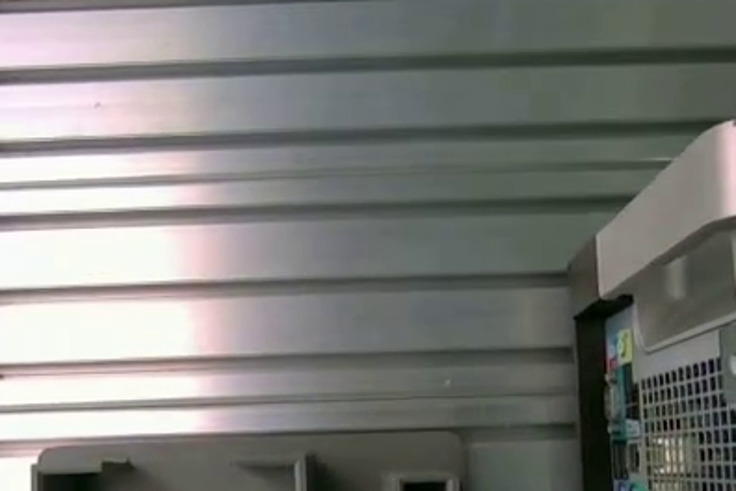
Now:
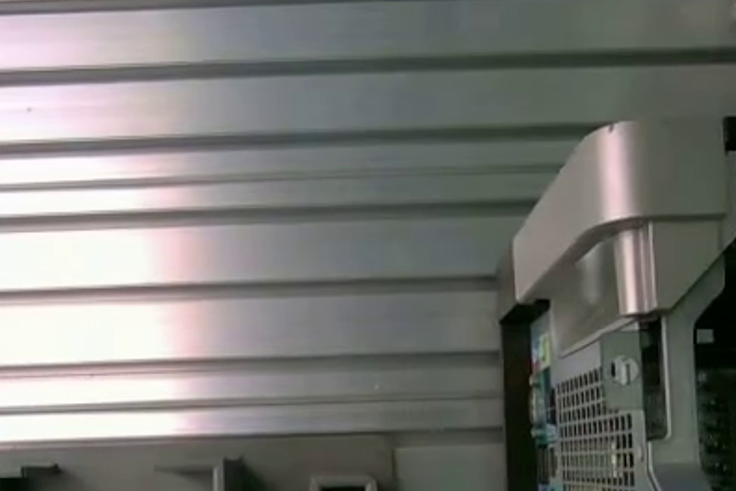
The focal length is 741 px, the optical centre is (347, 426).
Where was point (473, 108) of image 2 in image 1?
[542, 105]
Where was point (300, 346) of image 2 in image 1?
[371, 342]
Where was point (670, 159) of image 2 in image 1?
out of view
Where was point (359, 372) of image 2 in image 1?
[431, 369]
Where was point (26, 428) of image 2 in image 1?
[97, 424]
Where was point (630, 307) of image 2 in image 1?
out of view
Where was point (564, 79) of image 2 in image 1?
[633, 75]
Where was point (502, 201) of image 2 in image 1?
[572, 198]
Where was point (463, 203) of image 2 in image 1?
[533, 200]
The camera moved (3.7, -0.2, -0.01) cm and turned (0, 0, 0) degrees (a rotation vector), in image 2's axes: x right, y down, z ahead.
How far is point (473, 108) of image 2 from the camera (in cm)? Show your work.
Same point in image 1: (542, 105)
Lens distortion: small
Without the rotation = (542, 105) rotated by (0, 0, 0) degrees = (542, 105)
Shift in x = 542 - 473 = 69 px
Pixels from centre = 542 - 347 = 195 px
Depth = (focal length * move right - pixels from centre * move ahead) / shift = (741 * 3.7 - 195 * (-0.01)) / 69 = (2741.7 - (-1.95)) / 69 = 2743.65 / 69 = 39.8 cm
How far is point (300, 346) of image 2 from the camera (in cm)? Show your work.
Same point in image 1: (371, 342)
Lens distortion: small
Without the rotation = (371, 342) rotated by (0, 0, 0) degrees = (371, 342)
Shift in x = 371 - 300 = 71 px
Pixels from centre = 371 - 347 = 24 px
Depth = (focal length * move right - pixels from centre * move ahead) / shift = (741 * 3.7 - 24 * (-0.01)) / 71 = (2741.7 - (-0.24)) / 71 = 2741.94 / 71 = 38.6 cm
